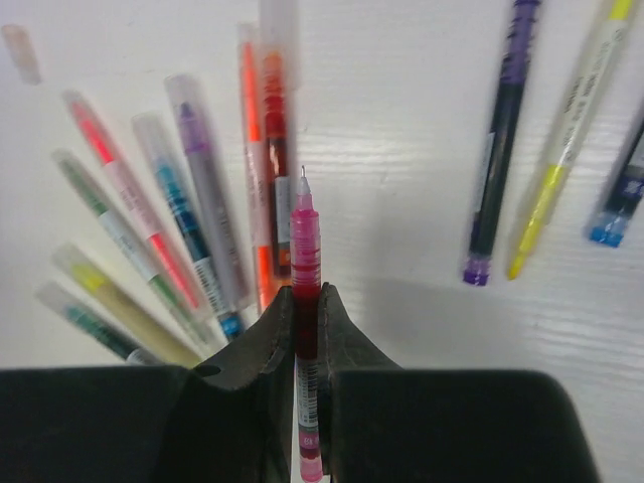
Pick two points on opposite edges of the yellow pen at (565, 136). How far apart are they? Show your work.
Actual size ≈ 1.2 cm
Opposite edges: (550, 130), (582, 143)
Size in the image = √((582 - 550)² + (143 - 130)²) = 35 px
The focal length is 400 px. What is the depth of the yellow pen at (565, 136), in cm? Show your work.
Distance from the camera = focal length × actual size / size in the image = 400 × 1.2 / 35 = 13.7 cm
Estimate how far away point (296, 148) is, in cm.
18.2
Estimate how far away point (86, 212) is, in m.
0.236
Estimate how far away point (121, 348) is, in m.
0.229
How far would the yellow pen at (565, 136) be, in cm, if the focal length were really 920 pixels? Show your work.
Distance from the camera = focal length × actual size / size in the image = 920 × 1.2 / 35 = 31.5 cm
